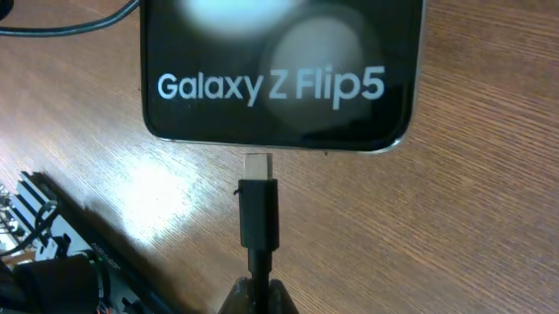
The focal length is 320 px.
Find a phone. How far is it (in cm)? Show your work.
Location: (282, 73)
Edges: (142, 76), (417, 76)
Size in pixels = 417 − 142 = 275 px
Physical size ≈ 6.6 cm
Distance from the camera = focal length × physical size / size in pixels = 320 × 6.6 / 275 = 7.7 cm
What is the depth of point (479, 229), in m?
0.19
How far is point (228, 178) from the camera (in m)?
0.28
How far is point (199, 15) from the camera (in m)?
0.08
